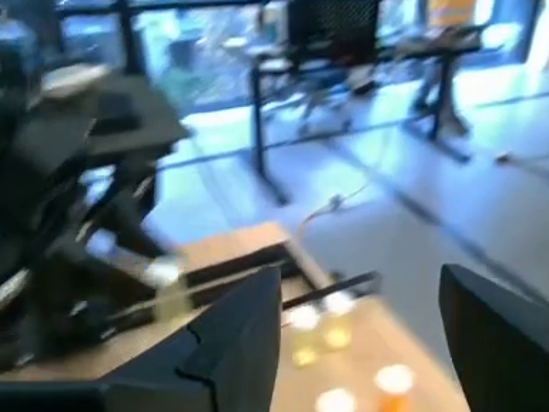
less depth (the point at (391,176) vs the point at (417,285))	The point at (417,285).
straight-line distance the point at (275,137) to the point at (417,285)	1.80 m.
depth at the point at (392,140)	3.38 m.
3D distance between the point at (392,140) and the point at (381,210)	0.99 m.
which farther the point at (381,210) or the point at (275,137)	The point at (275,137).
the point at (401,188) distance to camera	2.77 m.
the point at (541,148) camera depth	3.18 m.
